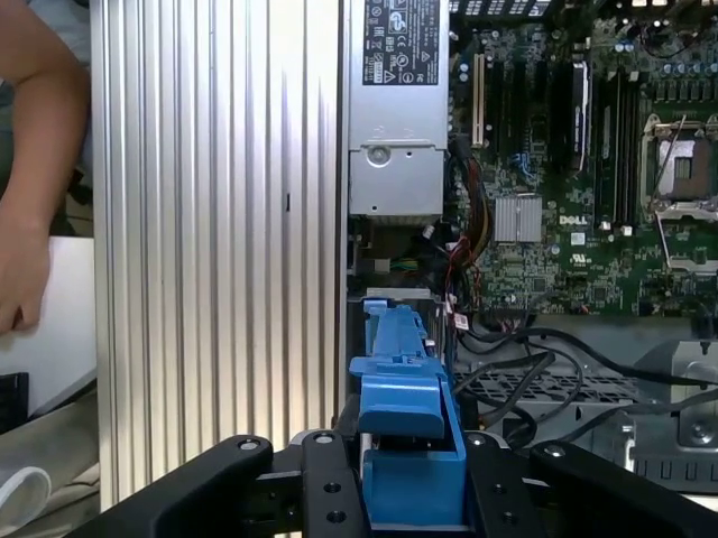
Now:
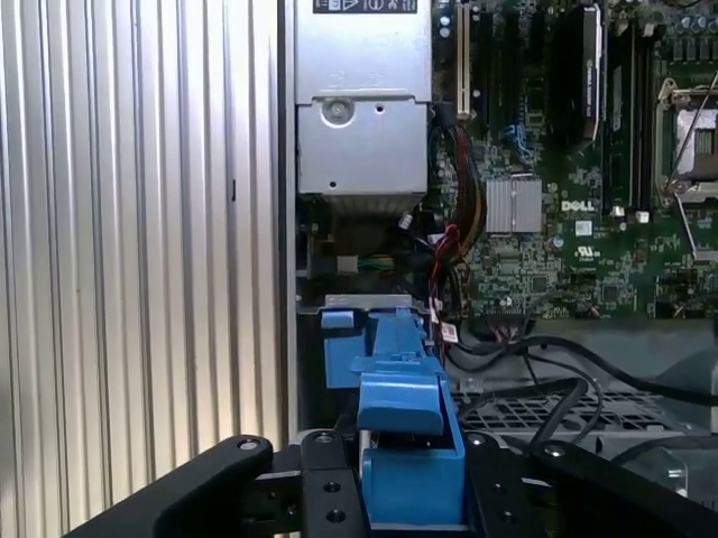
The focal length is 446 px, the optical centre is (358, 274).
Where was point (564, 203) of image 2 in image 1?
[562, 217]
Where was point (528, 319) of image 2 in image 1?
[529, 314]
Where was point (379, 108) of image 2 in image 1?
[409, 153]
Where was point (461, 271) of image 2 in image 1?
[474, 273]
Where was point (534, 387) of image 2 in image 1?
[533, 370]
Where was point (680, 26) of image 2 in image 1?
[663, 71]
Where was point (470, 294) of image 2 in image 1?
[480, 291]
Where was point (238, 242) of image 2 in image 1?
[291, 245]
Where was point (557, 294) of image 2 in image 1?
[553, 293]
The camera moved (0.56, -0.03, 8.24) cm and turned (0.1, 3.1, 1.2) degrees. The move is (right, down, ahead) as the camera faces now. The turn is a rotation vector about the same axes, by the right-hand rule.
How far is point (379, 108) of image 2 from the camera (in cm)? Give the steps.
Same point in image 1: (409, 153)
Lens distortion: small
With the camera's turn undone = (409, 153) rotated by (-0.1, -3.1, -1.2) degrees = (382, 154)
Disparity in y = 154 - 108 = 46 px
Pixels from centre = 154 - 274 = -120 px
Depth = (focal length * move down - pixels from centre * move ahead) / disparity = (446 * (-0.03) - (-120) * 8.24) / 46 = (-13.38 - (-988.8)) / 46 = 975.42 / 46 = 21.2 cm
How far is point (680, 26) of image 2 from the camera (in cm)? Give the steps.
Same point in image 1: (663, 71)
Lens distortion: small
With the camera's turn undone = (663, 71) rotated by (-0.1, -3.1, -1.2) degrees = (625, 73)
Disparity in x = 625 - 680 = -55 px
Pixels from centre = 625 - 358 = 267 px
Depth = (focal length * move right - pixels from centre * move ahead) / disparity = (446 * 0.56 - 267 * 8.24) / (-55) = (249.76 - 2200.08) / (-55) = -1950.32 / (-55) = 35.5 cm
